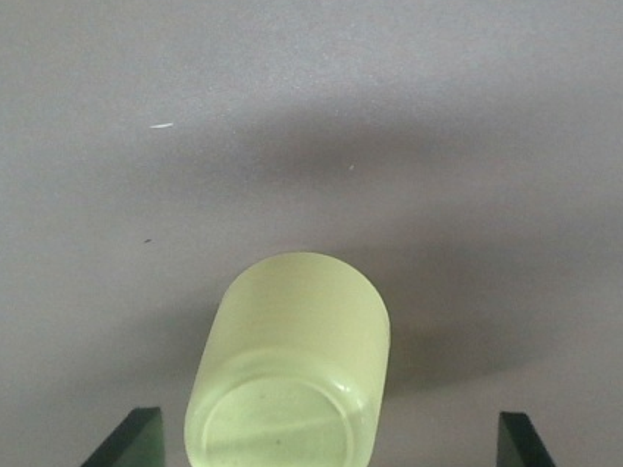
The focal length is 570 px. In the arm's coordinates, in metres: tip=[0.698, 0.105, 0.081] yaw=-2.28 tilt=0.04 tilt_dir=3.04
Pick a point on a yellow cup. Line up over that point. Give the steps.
Yellow cup: at (291, 406)
Spot straight below the gripper: (336, 424)
Offset right in the picture ~ -0.013 m
Offset up in the picture ~ 0.006 m
Picture right, in the arm's axes = (cos(yaw), sin(yaw)) = (cos(-2.28), sin(-2.28)) = (-0.651, -0.759)
Picture up, in the arm's axes = (-sin(yaw), cos(yaw)) = (0.759, -0.651)
Move = offset right * picture right + offset up * picture up = -0.013 * (-0.651, -0.759) + 0.006 * (0.759, -0.651) = (0.013, 0.006) m
New position = tip + move = (0.698, 0.105) + (0.013, 0.006) = (0.711, 0.111) m
Length of the move = sqrt(0.013**2 + 0.006**2) = 0.014 m
Already lined up (within 0.02 m)? 0.014 < 0.02, so yes
